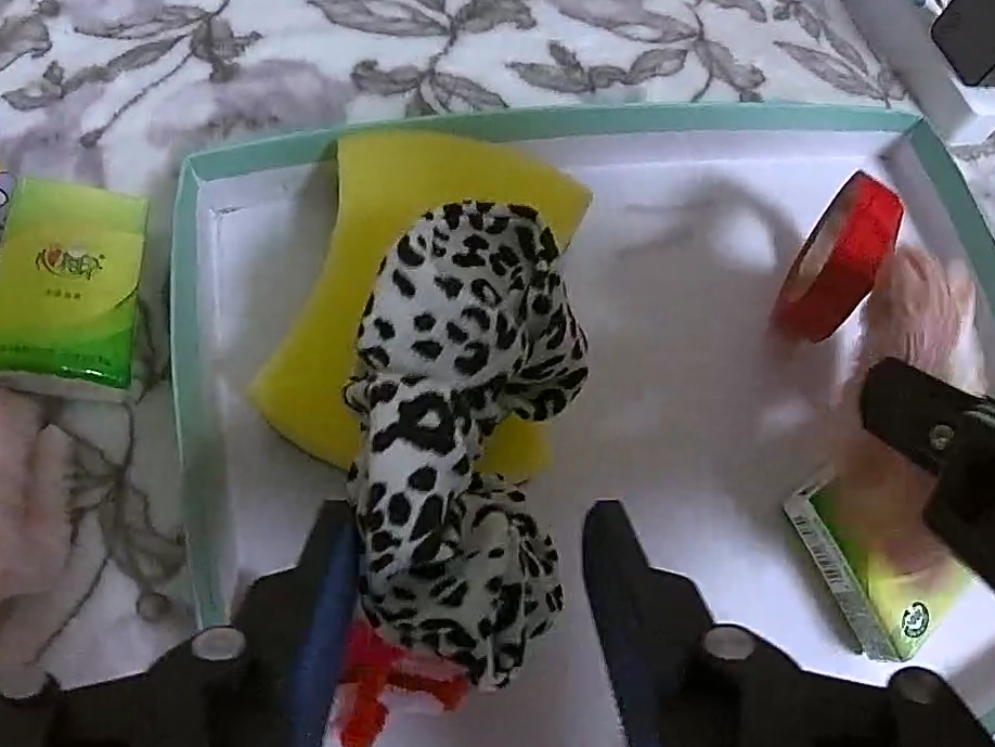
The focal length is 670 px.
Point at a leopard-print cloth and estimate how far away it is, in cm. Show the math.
Location: (459, 363)
Endpoints: (436, 663), (484, 201)
Size in pixels = √((484 - 436)² + (663 - 201)²) = 464 px
Actual size ≈ 8.9 cm
Distance from the camera = focal length × actual size / size in pixels = 670 × 8.9 / 464 = 12.9 cm
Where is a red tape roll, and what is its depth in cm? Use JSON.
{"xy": [837, 266], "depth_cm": 17.0}
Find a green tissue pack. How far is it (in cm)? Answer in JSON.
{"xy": [869, 580], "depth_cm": 15.8}
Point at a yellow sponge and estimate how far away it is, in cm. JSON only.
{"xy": [307, 363], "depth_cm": 16.0}
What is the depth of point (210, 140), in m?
0.222
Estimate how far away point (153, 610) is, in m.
0.164
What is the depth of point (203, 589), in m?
0.148
